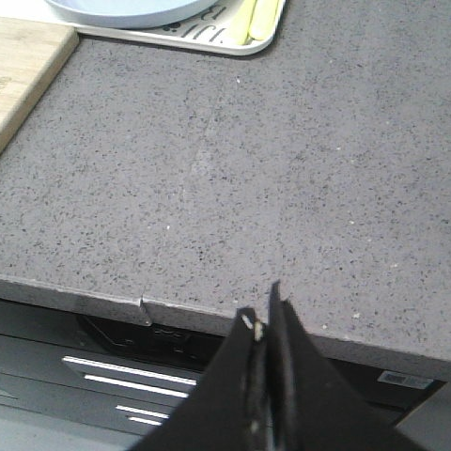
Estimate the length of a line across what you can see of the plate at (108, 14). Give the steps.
True size ~ 13.3 cm
Edge pixels: (58, 14), (194, 14)
Apparent size = 194 - 58 = 136 px
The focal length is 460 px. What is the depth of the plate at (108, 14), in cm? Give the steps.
Depth = focal length * true size / apparent size = 460 * 13.3 / 136 = 45.0 cm
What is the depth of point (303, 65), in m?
0.439
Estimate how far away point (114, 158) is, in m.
0.374
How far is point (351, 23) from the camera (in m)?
0.480
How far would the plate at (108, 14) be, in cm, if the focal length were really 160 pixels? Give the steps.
Depth = focal length * true size / apparent size = 160 * 13.3 / 136 = 15.6 cm
